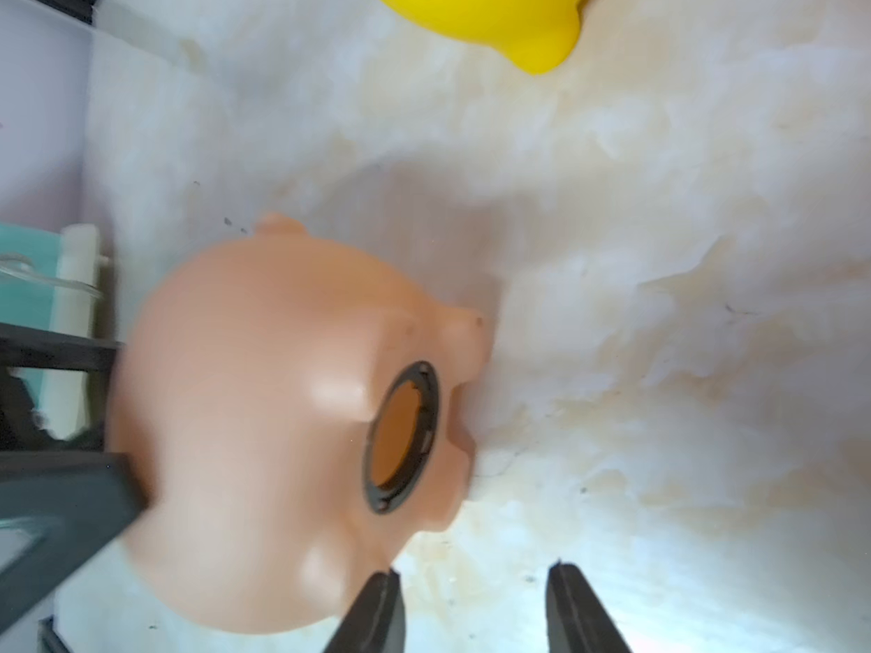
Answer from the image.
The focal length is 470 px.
Where does the glossy peach-tan plastic piggy bank at <292, 364> sit laterally compared with the fingertips? Answer in a sentence.
The lateral offset of the glossy peach-tan plastic piggy bank at <292, 364> from the gripper fingertips is 44 mm left.
Estimate how much forward motion is left before the fingertips draw even with the glossy peach-tan plastic piggy bank at <292, 364>. Answer in a sentence.
Counting only the direction the gripper points, the glossy peach-tan plastic piggy bank at <292, 364> is ahead of the jaw tips by 34 mm.
In the camera on the hand, the glossy peach-tan plastic piggy bank at <292, 364> is how much up or down from the gripper center line? Answer in a sentence.
In the gripper frame, the vertical correction needed to align with the glossy peach-tan plastic piggy bank at <292, 364> is 31 mm up.
